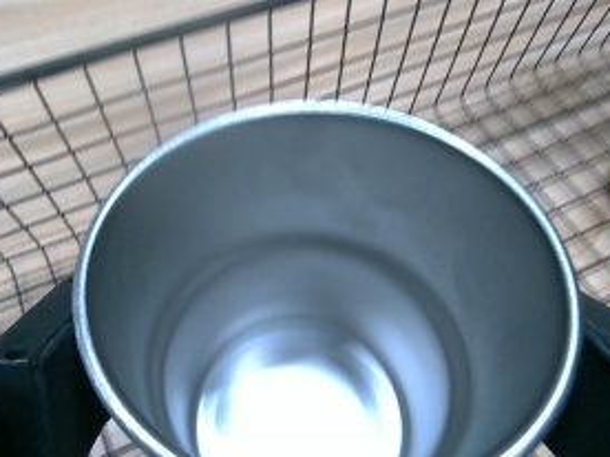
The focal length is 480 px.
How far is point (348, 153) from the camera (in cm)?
9.2
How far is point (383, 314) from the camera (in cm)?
12.0
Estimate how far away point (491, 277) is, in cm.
8.3
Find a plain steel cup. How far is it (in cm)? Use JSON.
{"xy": [325, 292], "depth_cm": 12.7}
